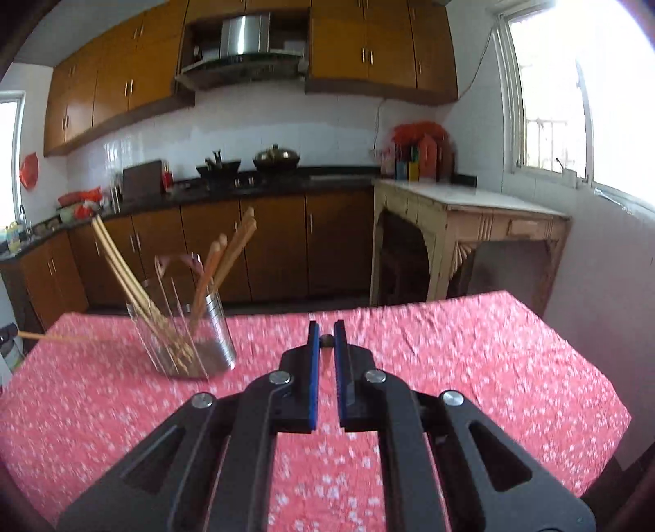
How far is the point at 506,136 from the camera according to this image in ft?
3.528

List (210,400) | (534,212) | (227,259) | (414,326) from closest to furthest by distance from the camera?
(210,400) → (227,259) → (414,326) → (534,212)

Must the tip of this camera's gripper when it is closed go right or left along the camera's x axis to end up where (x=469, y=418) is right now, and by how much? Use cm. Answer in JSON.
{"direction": "right", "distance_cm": 4.1}

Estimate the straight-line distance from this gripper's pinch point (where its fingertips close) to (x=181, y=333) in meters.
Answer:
0.252

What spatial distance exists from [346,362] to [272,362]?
0.992 feet

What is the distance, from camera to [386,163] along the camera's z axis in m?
1.786

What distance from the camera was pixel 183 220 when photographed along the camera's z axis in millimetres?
1289

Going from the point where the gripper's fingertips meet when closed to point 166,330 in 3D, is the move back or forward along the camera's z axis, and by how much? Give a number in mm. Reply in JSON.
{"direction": "forward", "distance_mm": 156}

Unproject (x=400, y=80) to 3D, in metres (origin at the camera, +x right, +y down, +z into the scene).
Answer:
(0.495, -1.258, 1.299)

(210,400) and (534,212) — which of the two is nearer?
(210,400)

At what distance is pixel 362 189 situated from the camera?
1387 millimetres

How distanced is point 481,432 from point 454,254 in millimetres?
767

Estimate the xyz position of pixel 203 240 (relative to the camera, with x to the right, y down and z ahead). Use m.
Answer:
(-0.726, -0.160, 1.357)

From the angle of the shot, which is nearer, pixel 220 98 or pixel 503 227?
pixel 503 227

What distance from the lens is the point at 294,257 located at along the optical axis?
58.86 inches

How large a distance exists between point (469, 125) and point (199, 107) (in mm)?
2012

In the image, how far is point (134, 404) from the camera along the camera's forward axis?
24.0 centimetres

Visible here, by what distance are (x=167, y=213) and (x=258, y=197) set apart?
57.5cm

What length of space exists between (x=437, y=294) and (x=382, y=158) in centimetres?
137.8

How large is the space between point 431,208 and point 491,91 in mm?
1209

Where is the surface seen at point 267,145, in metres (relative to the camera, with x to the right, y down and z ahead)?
(-0.445, -0.910, 1.693)

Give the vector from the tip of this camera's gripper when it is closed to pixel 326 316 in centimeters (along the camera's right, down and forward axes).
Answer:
(-0.1, 5.7, 33.7)

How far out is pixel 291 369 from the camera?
87 millimetres

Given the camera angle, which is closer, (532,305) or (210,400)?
(210,400)

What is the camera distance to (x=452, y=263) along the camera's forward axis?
2.413 ft

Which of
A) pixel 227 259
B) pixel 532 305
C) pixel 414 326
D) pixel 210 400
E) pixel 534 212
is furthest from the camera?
pixel 532 305

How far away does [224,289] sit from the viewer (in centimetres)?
151.4
